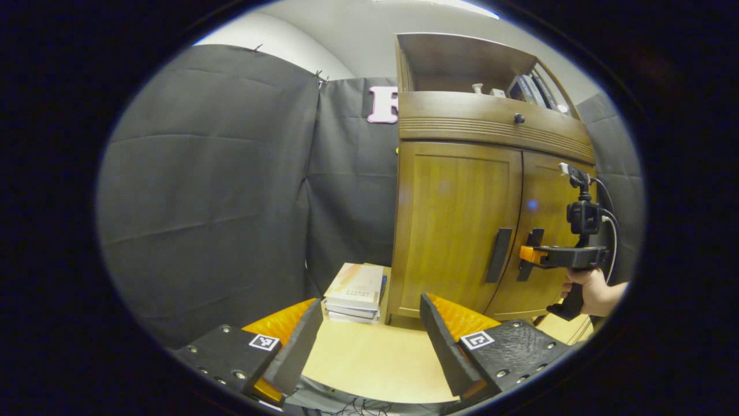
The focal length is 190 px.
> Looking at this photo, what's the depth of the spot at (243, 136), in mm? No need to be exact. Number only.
644
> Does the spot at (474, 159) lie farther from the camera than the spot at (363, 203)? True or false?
False
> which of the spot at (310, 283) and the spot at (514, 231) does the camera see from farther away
spot at (310, 283)
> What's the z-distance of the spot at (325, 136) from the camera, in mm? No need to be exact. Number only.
998
